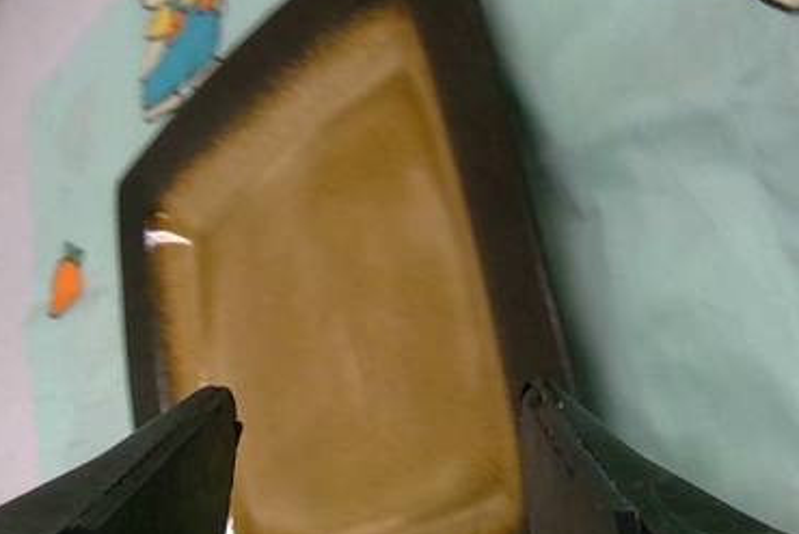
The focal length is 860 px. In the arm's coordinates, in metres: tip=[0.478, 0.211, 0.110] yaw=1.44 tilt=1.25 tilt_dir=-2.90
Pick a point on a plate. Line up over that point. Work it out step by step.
Plate: at (337, 310)
Going straight down, the gripper lands at: (621, 418)
Offset right in the image ≈ -0.096 m
Offset up in the image ≈ 0.038 m
Image right, in the arm's axes = (cos(yaw), sin(yaw)) = (cos(1.44), sin(1.44)) = (0.130, 0.991)
Image up, in the arm's axes = (-sin(yaw), cos(yaw)) = (-0.991, 0.130)
Move = offset right × image right + offset up × image up = -0.096 × (0.130, 0.991) + 0.038 × (-0.991, 0.130) = (-0.050, -0.090) m
Target = tip + move = (0.478, 0.211) + (-0.050, -0.090) = (0.428, 0.121) m
Distance to move = √((-0.050)² + (-0.090)²) = 0.103 m
Already lined up (within 0.02 m)? 0.103 ≥ 0.02, so no
